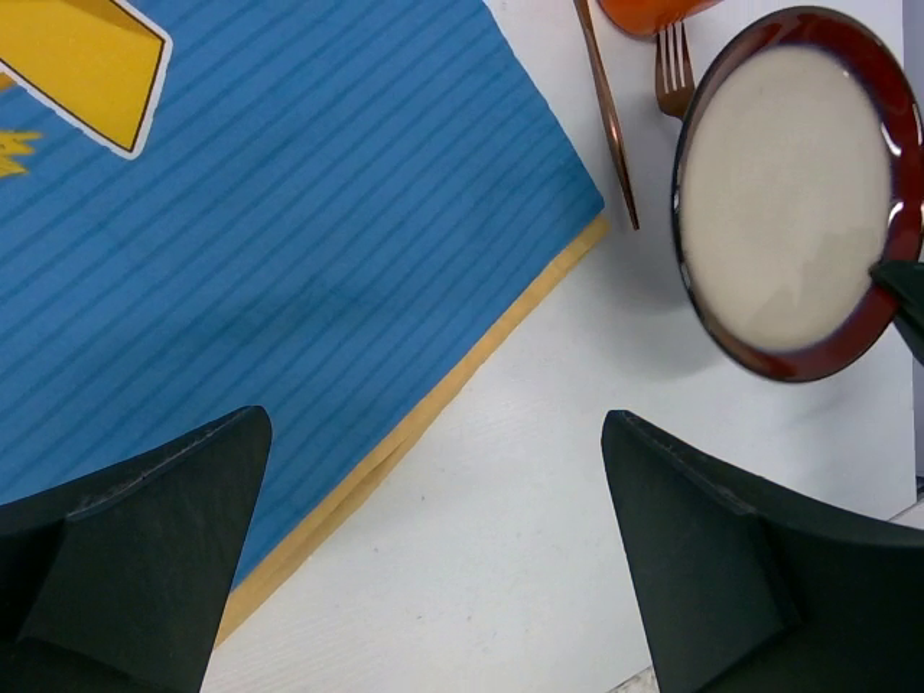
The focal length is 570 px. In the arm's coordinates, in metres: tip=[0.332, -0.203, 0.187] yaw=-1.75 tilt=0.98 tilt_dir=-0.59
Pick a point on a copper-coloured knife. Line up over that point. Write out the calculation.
Copper-coloured knife: at (605, 116)
Where the gripper would land: (287, 383)
Offset right in the image ≈ 0.211 m
Offset up in the image ≈ 0.176 m
Image right, in the arm's axes = (cos(yaw), sin(yaw)) = (cos(-1.75), sin(-1.75)) = (-0.178, -0.984)
Image up, in the arm's axes = (-sin(yaw), cos(yaw)) = (0.984, -0.178)
Move = offset right * image right + offset up * image up = 0.211 * (-0.178, -0.984) + 0.176 * (0.984, -0.178) = (0.136, -0.239) m
Goal = tip + move = (0.332, -0.203) + (0.136, -0.239) = (0.468, -0.442) m
Length of the move = sqrt(0.136^2 + (-0.239)^2) = 0.275 m
Lined up already (within 0.02 m)? 0.275 >= 0.02, so no
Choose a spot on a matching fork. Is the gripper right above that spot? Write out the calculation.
Matching fork: at (670, 72)
Where the gripper would land: (287, 383)
Offset right in the image ≈ 0.266 m
Offset up in the image ≈ 0.216 m
Image right, in the arm's axes = (cos(yaw), sin(yaw)) = (cos(-1.75), sin(-1.75)) = (-0.178, -0.984)
Image up, in the arm's axes = (-sin(yaw), cos(yaw)) = (0.984, -0.178)
Move = offset right * image right + offset up * image up = 0.266 * (-0.178, -0.984) + 0.216 * (0.984, -0.178) = (0.165, -0.300) m
Goal = tip + move = (0.332, -0.203) + (0.165, -0.300) = (0.497, -0.503) m
Length of the move = sqrt(0.165^2 + (-0.300)^2) = 0.342 m
Lined up (within 0.02 m)? 0.342 >= 0.02, so no
